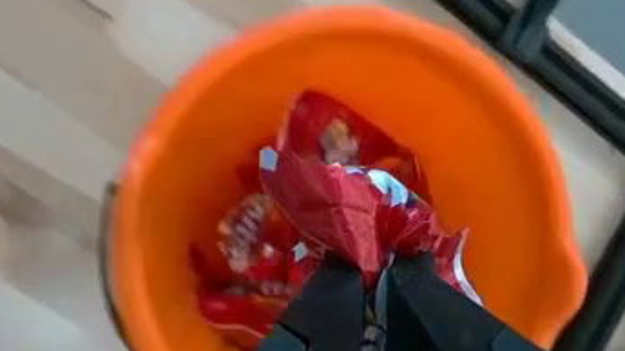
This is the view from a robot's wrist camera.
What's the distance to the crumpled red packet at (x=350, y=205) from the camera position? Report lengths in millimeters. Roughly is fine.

109 mm.

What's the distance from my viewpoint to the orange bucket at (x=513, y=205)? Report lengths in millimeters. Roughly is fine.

240 mm.

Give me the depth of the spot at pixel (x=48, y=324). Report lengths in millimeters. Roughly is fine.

307 mm.

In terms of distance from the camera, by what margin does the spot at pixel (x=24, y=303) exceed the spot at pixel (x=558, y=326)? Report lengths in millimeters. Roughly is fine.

89 mm.

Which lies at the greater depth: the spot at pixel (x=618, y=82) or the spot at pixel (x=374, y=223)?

The spot at pixel (x=618, y=82).

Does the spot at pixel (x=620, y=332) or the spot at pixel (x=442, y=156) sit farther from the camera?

The spot at pixel (x=620, y=332).

